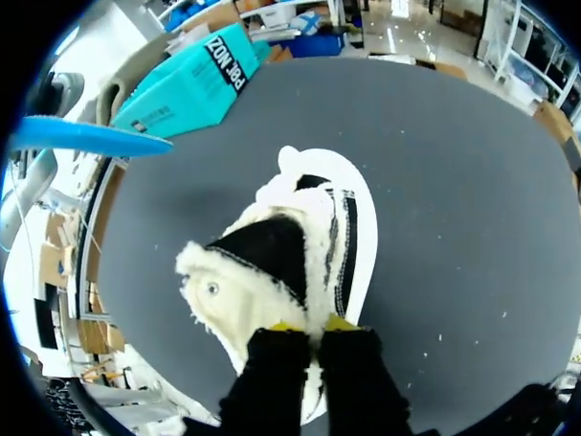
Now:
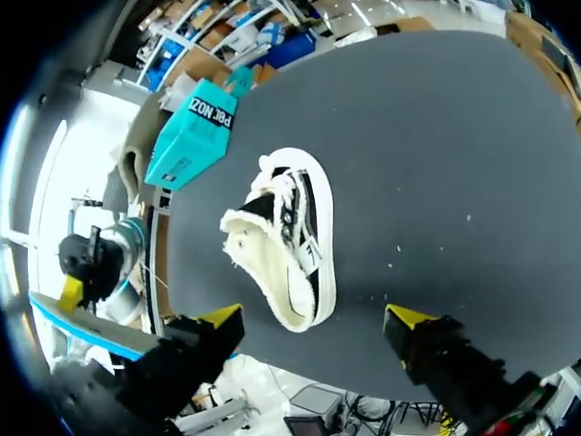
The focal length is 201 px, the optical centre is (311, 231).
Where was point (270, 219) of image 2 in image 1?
moved
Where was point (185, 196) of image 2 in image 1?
[152, 158]
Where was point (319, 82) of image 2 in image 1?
[381, 90]
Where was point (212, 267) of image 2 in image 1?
[159, 274]
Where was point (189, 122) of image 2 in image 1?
[196, 62]
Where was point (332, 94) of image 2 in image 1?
[398, 112]
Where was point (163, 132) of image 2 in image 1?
[155, 70]
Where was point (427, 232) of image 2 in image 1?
[469, 323]
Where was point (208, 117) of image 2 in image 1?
[221, 66]
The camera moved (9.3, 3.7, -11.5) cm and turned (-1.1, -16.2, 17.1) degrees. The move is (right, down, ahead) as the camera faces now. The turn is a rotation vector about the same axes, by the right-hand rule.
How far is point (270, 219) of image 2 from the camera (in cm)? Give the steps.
In image 1: it moved, so can't triangulate
Depth ≈ 19.8 cm
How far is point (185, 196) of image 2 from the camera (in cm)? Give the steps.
In image 1: (152, 158)
Lens distortion: too large to triangulate
Depth ≈ 58.0 cm
